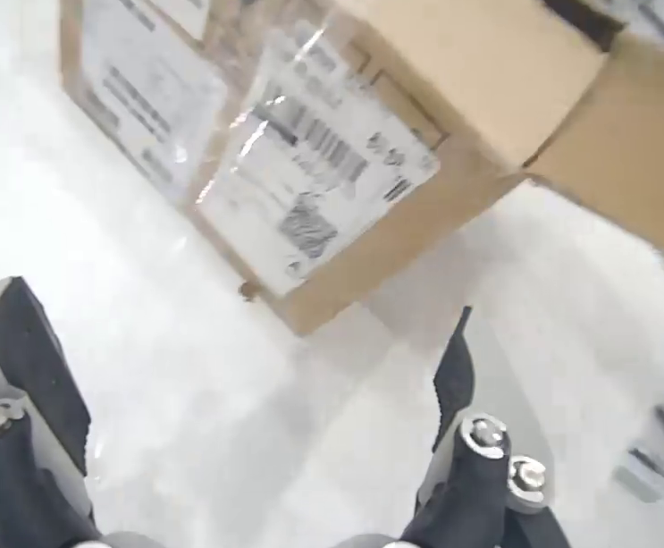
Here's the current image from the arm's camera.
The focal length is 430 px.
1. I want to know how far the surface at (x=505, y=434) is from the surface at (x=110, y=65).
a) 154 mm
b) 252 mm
b) 252 mm
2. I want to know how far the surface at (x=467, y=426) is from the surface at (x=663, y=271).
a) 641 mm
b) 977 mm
a) 641 mm
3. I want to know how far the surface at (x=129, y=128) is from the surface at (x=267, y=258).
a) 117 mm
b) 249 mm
a) 117 mm
